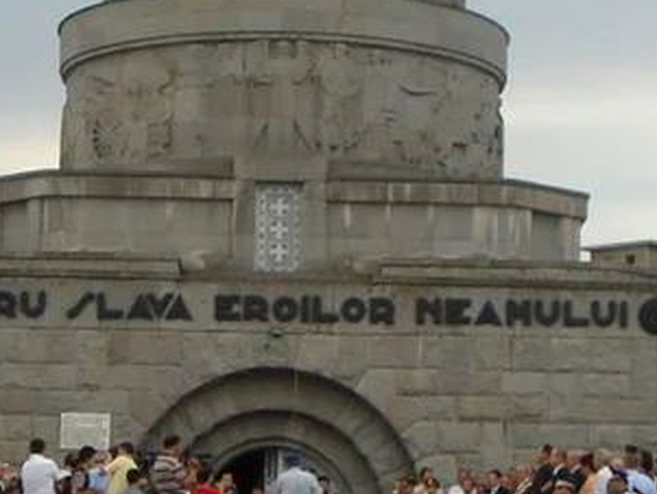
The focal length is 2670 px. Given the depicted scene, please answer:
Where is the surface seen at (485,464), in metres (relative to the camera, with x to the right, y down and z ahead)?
(1.99, 2.75, 33.94)

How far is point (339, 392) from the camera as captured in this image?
112 feet

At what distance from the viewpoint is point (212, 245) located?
37528mm

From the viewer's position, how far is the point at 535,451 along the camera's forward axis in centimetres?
3400

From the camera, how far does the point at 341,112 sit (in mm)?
39535

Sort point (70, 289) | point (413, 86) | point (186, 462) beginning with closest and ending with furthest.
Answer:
point (186, 462) < point (70, 289) < point (413, 86)

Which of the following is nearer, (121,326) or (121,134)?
(121,326)

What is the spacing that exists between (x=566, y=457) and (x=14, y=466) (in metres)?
9.75

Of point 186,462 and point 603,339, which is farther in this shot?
point 603,339

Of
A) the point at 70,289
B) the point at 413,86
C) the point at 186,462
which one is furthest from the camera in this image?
the point at 413,86

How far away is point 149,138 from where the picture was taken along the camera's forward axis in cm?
4001

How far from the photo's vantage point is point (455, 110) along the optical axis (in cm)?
4086

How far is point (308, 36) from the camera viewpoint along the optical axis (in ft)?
130

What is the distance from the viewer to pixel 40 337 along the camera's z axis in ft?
111

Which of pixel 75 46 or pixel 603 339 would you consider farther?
pixel 75 46

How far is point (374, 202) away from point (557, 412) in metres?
5.08

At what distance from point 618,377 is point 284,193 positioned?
600 centimetres

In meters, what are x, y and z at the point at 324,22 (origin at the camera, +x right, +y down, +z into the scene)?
(-0.07, -3.34, 39.80)

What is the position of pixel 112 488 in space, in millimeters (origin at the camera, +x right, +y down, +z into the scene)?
(-2125, 2374, 26195)

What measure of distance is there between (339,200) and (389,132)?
254 centimetres

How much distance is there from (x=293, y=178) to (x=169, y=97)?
3.31 meters

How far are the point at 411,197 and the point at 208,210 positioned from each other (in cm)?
288

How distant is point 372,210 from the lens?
37.7 metres
